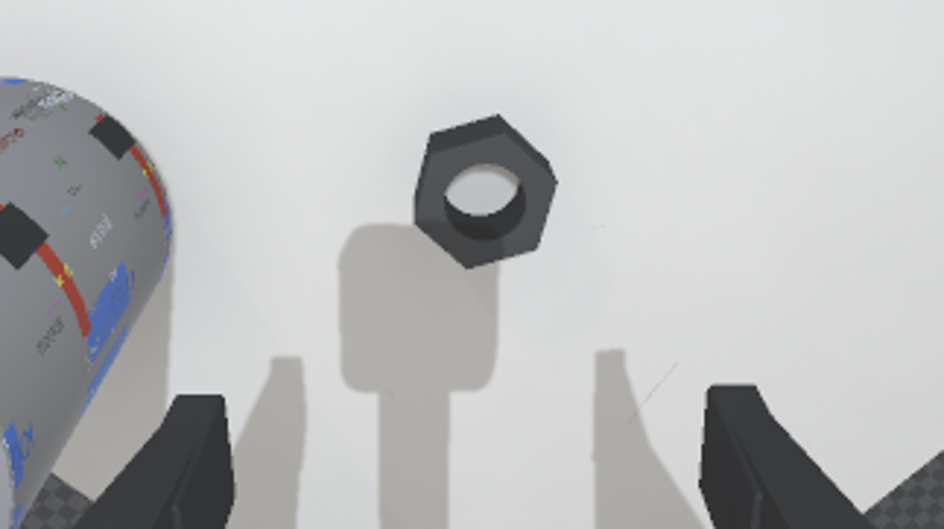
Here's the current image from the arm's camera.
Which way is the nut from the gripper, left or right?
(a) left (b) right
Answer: (b)
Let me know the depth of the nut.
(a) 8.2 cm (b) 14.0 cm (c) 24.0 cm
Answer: (c)
